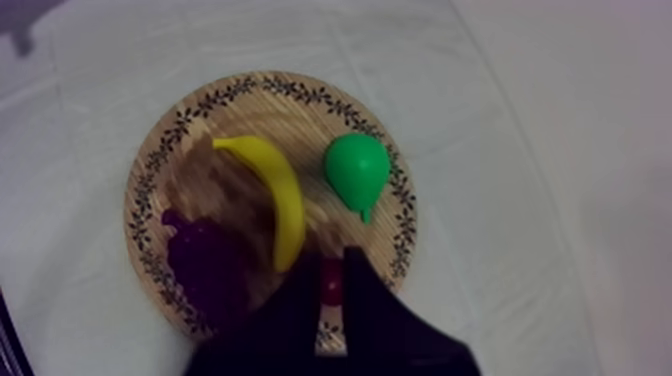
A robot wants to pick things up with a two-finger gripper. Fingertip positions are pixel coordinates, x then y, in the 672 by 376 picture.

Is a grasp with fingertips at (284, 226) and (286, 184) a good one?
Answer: No

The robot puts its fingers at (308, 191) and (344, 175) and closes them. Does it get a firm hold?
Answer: No

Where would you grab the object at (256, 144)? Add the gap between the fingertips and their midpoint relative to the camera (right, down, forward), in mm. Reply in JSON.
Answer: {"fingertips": [[258, 198], [301, 177]], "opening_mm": 50, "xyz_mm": [-67, -2, 384]}

